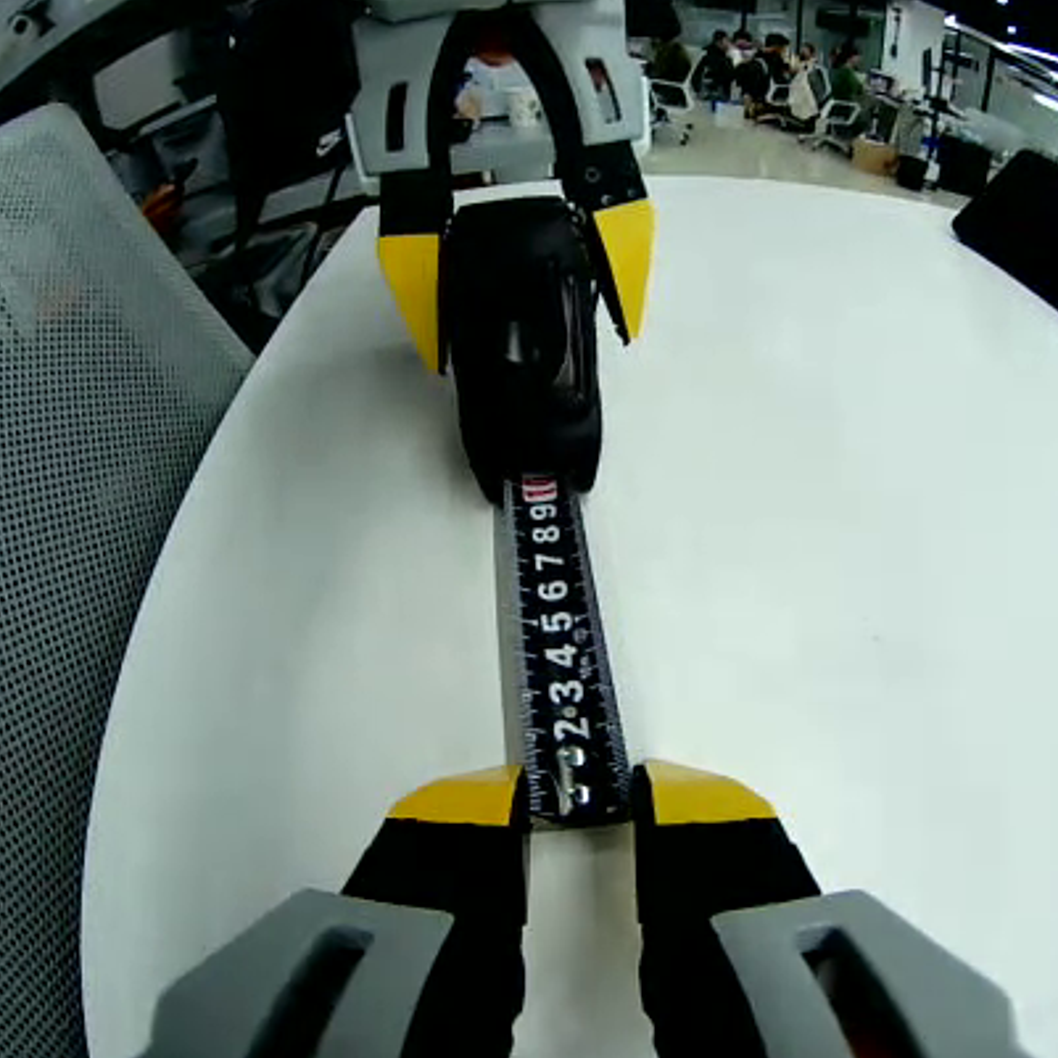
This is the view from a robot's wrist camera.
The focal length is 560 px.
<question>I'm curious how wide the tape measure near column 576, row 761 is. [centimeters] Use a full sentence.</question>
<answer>The real width of the tape measure near column 576, row 761 is roughly 2.1 cm.</answer>
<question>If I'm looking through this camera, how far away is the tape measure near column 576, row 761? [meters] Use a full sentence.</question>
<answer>Measured from the camera, the tape measure near column 576, row 761 is 0.119 m away.</answer>
